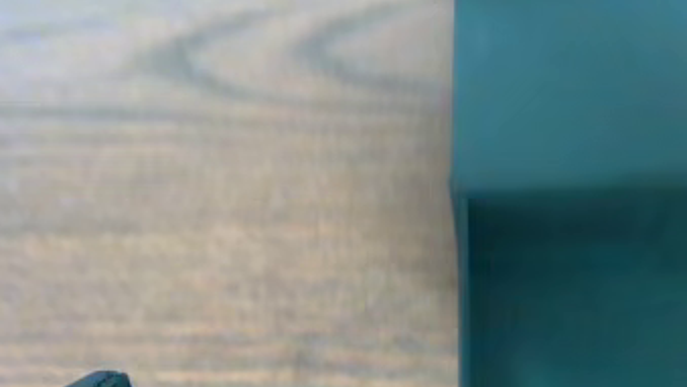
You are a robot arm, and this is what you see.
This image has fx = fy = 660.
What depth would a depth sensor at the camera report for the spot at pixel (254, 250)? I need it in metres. 0.342 m
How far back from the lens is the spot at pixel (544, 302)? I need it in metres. 0.300 m
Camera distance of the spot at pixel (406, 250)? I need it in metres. 0.326 m
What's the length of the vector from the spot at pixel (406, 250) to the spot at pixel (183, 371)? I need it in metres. 0.119 m
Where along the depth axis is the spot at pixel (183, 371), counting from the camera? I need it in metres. 0.322 m
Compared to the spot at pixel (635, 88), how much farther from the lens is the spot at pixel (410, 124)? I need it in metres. 0.065 m
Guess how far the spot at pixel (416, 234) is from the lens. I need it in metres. 0.328 m
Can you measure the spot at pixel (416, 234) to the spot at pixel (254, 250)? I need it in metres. 0.082 m
